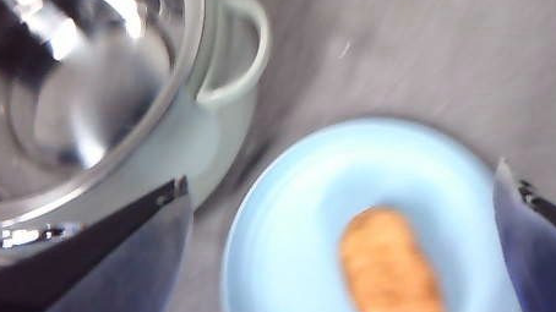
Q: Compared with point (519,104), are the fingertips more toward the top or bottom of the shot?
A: Bottom.
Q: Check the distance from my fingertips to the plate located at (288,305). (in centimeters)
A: 28.1 cm.
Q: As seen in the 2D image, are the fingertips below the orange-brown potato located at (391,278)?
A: No.
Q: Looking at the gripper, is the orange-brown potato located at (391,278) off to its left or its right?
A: Right.
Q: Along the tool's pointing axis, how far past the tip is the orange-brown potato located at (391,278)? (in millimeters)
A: 151 mm.
